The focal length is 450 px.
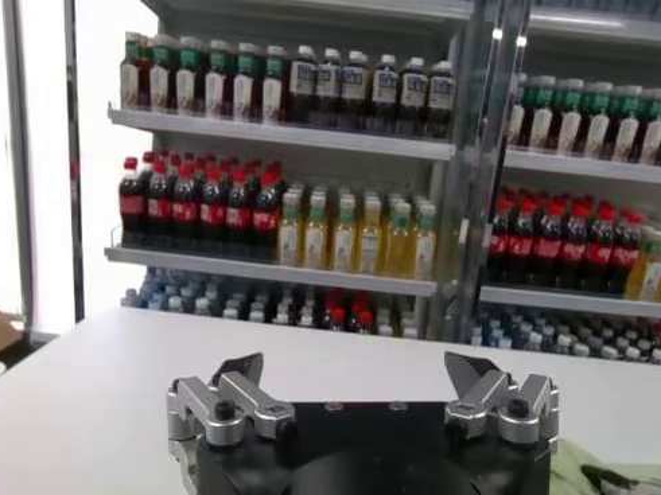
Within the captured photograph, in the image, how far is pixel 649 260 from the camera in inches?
46.43

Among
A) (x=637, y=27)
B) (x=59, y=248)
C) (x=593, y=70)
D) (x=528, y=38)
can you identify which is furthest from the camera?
(x=59, y=248)

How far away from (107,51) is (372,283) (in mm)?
1359

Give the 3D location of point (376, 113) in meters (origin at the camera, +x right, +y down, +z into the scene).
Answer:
(0.117, -0.343, 1.147)

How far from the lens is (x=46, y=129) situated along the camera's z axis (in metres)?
1.781

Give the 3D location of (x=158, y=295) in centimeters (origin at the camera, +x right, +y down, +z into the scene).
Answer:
(-50.8, 14.1, 130.3)

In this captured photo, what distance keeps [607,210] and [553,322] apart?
39.2 cm

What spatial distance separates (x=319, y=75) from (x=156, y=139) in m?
0.652

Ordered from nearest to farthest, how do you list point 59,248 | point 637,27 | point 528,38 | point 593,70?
1. point 637,27
2. point 528,38
3. point 593,70
4. point 59,248

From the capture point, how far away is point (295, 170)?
146.3cm

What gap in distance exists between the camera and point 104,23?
1.650 metres

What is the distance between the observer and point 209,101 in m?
1.145

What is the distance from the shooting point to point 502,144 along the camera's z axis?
1.008 metres

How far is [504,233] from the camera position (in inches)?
46.12

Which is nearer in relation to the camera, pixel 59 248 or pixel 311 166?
pixel 311 166

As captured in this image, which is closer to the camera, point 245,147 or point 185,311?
point 185,311

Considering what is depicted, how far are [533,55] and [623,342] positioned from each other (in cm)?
89.3

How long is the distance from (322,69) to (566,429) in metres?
0.946

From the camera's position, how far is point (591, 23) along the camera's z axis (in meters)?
1.108

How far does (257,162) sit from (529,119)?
77.1 cm

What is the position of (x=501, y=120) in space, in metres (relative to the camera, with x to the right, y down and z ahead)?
(0.380, -0.282, 0.989)

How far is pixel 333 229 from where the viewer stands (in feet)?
3.924
